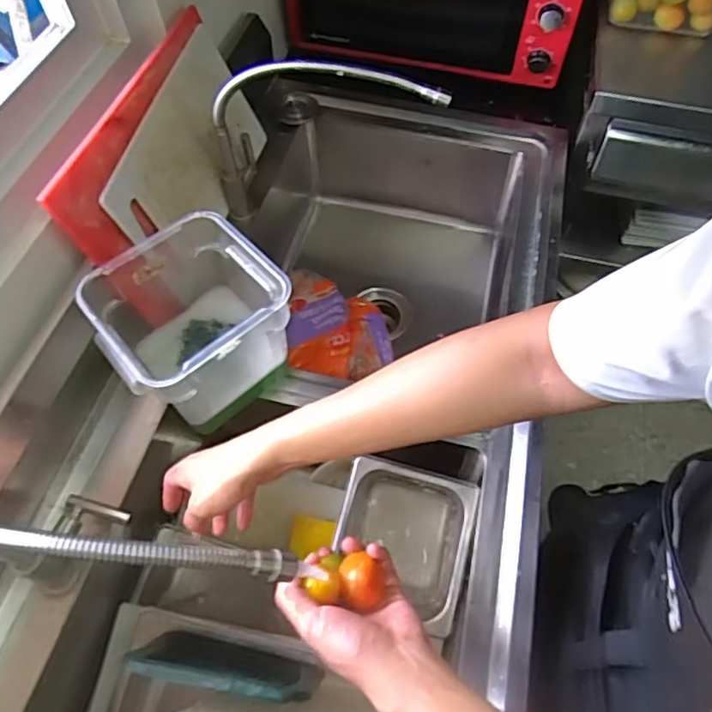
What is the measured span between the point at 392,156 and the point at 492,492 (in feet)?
2.13

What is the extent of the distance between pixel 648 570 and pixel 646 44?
2.849 ft

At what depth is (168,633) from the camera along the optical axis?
2.364 feet

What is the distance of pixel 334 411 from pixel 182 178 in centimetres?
46.1

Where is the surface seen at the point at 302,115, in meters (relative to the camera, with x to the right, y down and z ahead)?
(-0.098, -0.442, 1.046)

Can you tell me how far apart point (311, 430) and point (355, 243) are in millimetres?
711

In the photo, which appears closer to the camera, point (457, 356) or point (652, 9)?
point (457, 356)

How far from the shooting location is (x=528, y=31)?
40.53 inches

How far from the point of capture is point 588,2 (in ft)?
3.19

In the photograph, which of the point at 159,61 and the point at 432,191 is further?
the point at 432,191

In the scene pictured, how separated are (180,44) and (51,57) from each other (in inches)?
6.45

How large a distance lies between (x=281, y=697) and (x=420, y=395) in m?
0.32

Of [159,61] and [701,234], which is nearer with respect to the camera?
[701,234]

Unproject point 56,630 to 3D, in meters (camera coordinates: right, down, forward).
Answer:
(-0.310, 0.277, 0.695)

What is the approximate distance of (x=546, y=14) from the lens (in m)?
0.96

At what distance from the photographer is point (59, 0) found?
69.8 centimetres

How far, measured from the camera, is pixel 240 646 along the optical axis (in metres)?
0.73

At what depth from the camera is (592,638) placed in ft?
1.87

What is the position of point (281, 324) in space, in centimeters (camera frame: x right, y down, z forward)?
(-8.4, -4.0, 69.2)

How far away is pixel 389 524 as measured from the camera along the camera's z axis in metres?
0.84

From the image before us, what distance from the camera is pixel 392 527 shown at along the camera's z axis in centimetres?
84.4

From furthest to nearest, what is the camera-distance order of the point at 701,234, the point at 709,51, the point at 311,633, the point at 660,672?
1. the point at 709,51
2. the point at 311,633
3. the point at 660,672
4. the point at 701,234

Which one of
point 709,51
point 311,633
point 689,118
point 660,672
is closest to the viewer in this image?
point 660,672
